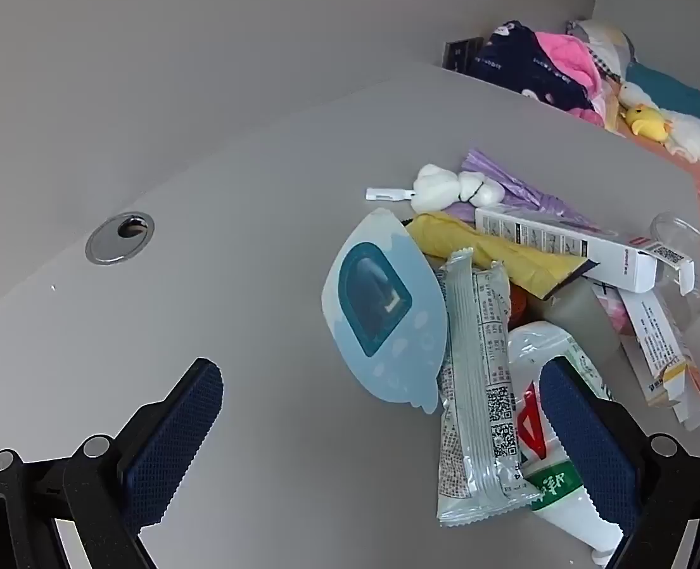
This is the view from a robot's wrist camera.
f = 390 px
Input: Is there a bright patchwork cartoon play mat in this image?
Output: no
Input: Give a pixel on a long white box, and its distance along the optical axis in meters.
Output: (578, 246), 0.202 m
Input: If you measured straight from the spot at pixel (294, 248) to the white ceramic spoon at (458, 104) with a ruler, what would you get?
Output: I'd need a view that shows the white ceramic spoon, and this one doesn't.
